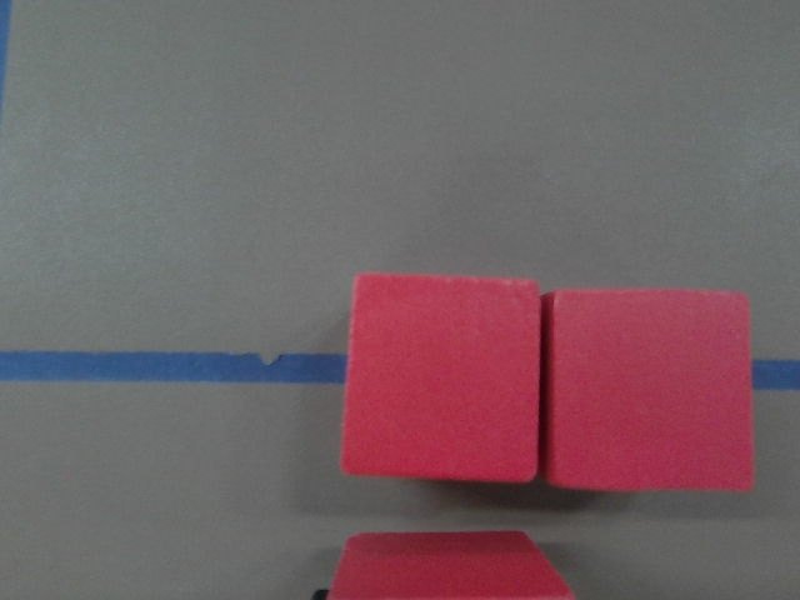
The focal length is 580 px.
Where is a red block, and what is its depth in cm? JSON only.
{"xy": [443, 361], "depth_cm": 14.8}
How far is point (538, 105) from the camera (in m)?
0.208
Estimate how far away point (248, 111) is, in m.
0.207
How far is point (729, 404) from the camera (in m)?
0.146
